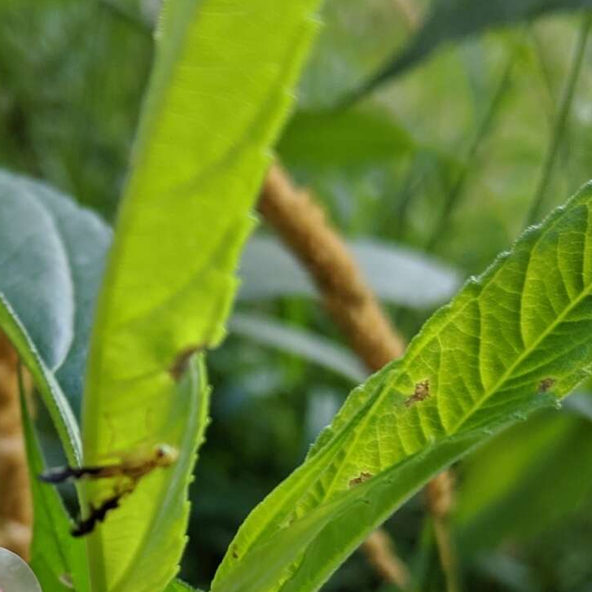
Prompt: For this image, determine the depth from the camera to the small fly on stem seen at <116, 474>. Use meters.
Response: Somewhere near 0.192 meters.

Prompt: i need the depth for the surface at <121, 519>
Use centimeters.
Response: 19.8 centimeters from the camera.

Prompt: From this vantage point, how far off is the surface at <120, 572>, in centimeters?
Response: Estimated at 20.6 centimeters.

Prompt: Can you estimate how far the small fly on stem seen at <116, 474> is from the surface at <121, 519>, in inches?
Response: Estimated: 0.3 inches.

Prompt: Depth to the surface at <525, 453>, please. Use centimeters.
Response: About 42.1 centimeters from the camera.

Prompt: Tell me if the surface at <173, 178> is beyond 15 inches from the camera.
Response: no

